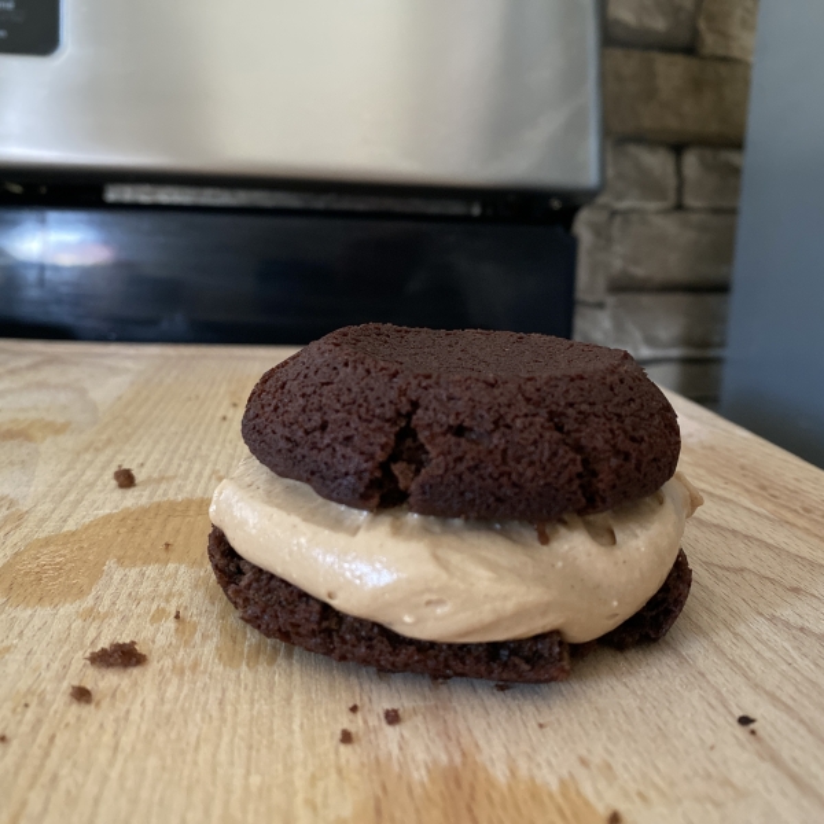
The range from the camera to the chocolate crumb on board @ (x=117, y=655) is 17.8 centimeters.
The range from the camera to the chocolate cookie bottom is 17.5 centimeters.
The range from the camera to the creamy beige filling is 17.2 centimeters.
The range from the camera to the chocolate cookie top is 17.4 centimeters.
